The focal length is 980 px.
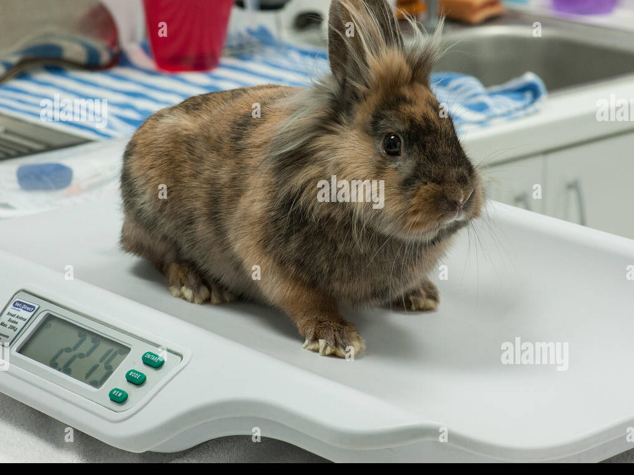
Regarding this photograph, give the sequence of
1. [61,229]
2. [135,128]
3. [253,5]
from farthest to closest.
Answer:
[253,5] → [135,128] → [61,229]

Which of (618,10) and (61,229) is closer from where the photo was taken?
(61,229)

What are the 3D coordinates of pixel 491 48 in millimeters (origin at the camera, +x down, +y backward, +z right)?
(-433, -2231, 399)

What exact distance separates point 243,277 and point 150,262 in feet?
0.41

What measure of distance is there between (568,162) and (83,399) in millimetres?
1124

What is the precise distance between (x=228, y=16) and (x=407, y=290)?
116cm

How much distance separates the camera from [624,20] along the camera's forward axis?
7.35ft

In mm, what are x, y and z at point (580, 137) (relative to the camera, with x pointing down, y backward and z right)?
(-173, -1678, 455)

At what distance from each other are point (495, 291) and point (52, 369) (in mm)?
409

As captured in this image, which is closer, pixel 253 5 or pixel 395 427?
pixel 395 427

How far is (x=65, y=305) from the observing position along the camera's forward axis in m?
0.85

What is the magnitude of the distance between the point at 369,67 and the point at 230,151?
0.59 feet

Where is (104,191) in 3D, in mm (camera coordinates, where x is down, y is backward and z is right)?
(-62, -1341, -288)

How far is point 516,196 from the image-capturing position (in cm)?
165

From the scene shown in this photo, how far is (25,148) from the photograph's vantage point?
1491 millimetres

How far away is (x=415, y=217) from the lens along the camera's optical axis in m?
0.81

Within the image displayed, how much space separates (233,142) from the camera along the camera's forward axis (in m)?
0.94

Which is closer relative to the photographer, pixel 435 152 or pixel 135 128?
pixel 435 152

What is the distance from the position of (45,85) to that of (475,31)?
3.18 feet

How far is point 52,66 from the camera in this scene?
1.88 meters

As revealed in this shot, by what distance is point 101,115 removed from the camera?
164 cm

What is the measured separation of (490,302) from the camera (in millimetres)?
924

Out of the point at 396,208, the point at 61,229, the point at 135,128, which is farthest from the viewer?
the point at 135,128
